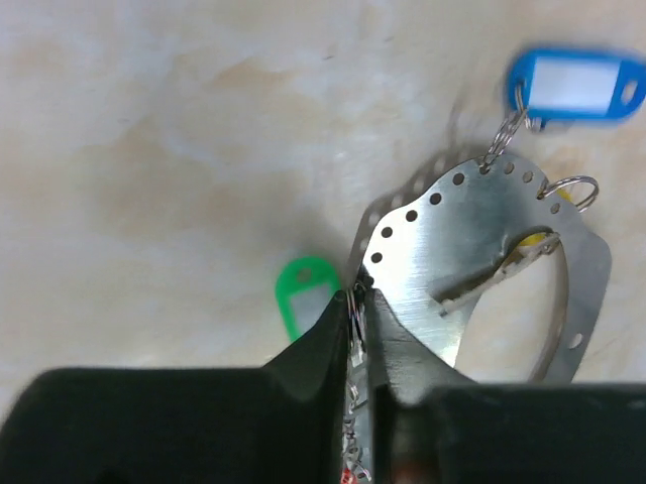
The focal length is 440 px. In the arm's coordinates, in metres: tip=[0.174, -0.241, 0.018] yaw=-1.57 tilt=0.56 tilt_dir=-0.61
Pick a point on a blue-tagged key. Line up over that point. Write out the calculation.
Blue-tagged key: at (572, 85)
Where the gripper would land: (350, 288)
Offset right in the image ≈ 0.074 m
Offset up in the image ≈ 0.068 m
Image right, in the arm's axes = (cos(yaw), sin(yaw)) = (cos(-1.57), sin(-1.57)) = (0.001, -1.000)
Image up, in the arm's axes = (-sin(yaw), cos(yaw)) = (1.000, 0.001)
Move = offset right · image right + offset up · image up = 0.074 · (0.001, -1.000) + 0.068 · (1.000, 0.001) = (0.068, -0.074) m
New position = tip + move = (0.174, -0.241) + (0.068, -0.074) = (0.242, -0.315) m
Length of the move = √(0.068² + (-0.074)²) = 0.100 m
Lined up before the move (within 0.02 m)? 0.100 ≥ 0.02, so no
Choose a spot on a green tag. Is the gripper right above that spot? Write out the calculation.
Green tag: at (308, 281)
Where the gripper would land: (350, 288)
Offset right in the image ≈ -0.016 m
Offset up in the image ≈ 0.006 m
Image right, in the arm's axes = (cos(yaw), sin(yaw)) = (cos(-1.57), sin(-1.57)) = (0.001, -1.000)
Image up, in the arm's axes = (-sin(yaw), cos(yaw)) = (1.000, 0.001)
Move = offset right · image right + offset up · image up = -0.016 · (0.001, -1.000) + 0.006 · (1.000, 0.001) = (0.006, 0.016) m
New position = tip + move = (0.174, -0.241) + (0.006, 0.016) = (0.180, -0.225) m
Length of the move = √(0.006² + 0.016²) = 0.017 m
Lined up (within 0.02 m)? 0.017 < 0.02, so yes
